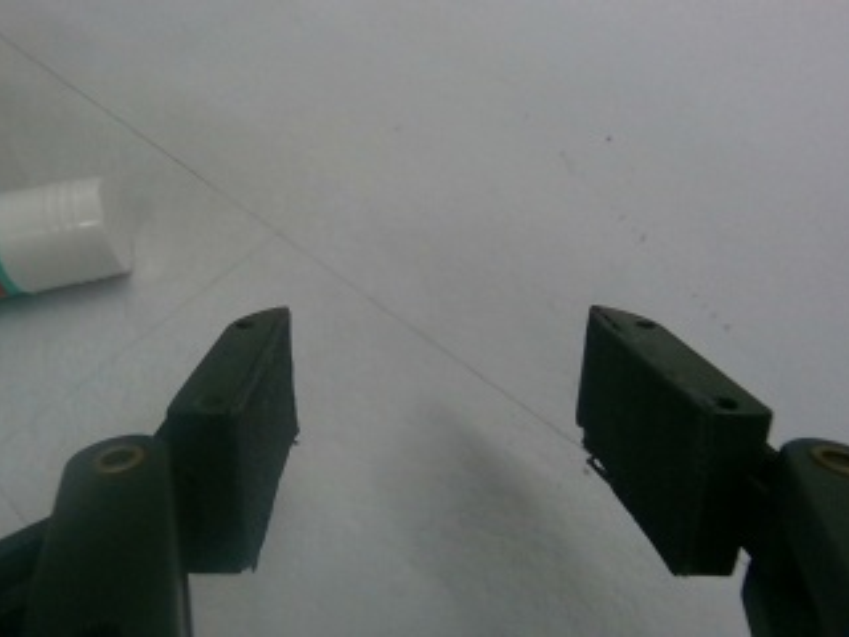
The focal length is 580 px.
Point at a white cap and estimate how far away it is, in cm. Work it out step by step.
Position in the image: (62, 226)
Edge pixels: (53, 184), (71, 283)
Size in pixels = √((71 - 53)² + (283 - 184)²) = 101 px
True size ≈ 2.5 cm
Distance = focal length · true size / size in pixels = 580 · 2.5 / 101 = 14.4 cm
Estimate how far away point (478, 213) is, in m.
0.18
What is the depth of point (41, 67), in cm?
21.6
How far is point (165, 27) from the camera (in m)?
0.23
